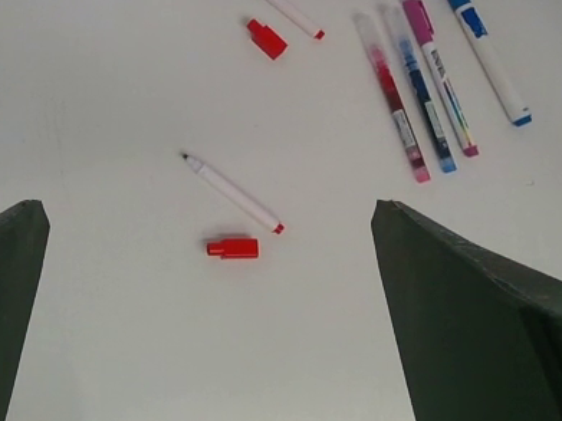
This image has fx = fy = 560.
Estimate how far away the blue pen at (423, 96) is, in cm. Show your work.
Real size ≈ 14.7 cm
Opposite edges: (389, 6), (452, 171)
Size in the image = √((452 − 389)² + (171 − 6)²) = 177 px
Depth = focal length × real size ÷ size in the image = 560 × 14.7 ÷ 177 = 46.5 cm
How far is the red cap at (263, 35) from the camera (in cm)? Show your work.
Real size ≈ 3.4 cm
Opposite edges: (249, 21), (281, 53)
Size in the image = √((281 − 249)² + (53 − 21)²) = 45 px
Depth = focal length × real size ÷ size in the image = 560 × 3.4 ÷ 45 = 42.3 cm
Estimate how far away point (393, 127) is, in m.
0.439
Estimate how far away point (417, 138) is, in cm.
44.1
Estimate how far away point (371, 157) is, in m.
0.428
